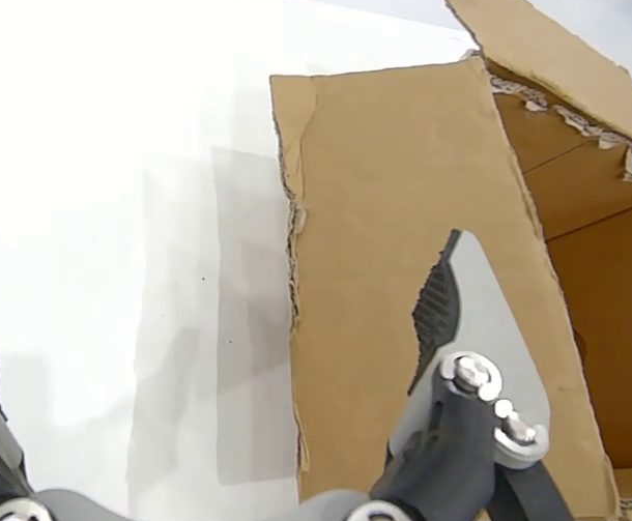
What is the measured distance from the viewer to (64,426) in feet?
0.77

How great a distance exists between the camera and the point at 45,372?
0.24m

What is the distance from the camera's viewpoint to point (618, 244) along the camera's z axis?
57.7 cm

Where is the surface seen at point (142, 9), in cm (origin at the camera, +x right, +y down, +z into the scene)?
(-13.1, -19.6, 35.3)

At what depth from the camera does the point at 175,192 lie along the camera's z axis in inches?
12.69

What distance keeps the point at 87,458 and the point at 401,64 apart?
1.740 ft

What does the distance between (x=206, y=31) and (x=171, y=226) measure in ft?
0.62

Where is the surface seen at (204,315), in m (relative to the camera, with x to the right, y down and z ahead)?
(-0.068, 0.035, 0.307)

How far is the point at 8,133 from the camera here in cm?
25.7

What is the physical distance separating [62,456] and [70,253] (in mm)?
107

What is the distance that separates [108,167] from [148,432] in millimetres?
160

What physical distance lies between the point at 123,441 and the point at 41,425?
44 mm

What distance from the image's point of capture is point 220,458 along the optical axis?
28.6 cm

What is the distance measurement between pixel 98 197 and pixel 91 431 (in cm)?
13.4

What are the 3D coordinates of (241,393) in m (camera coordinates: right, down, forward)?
(-0.045, 0.080, 0.308)

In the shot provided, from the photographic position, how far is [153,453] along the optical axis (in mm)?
261

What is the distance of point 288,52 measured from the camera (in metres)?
0.45

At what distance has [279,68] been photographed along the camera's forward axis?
1.430 ft
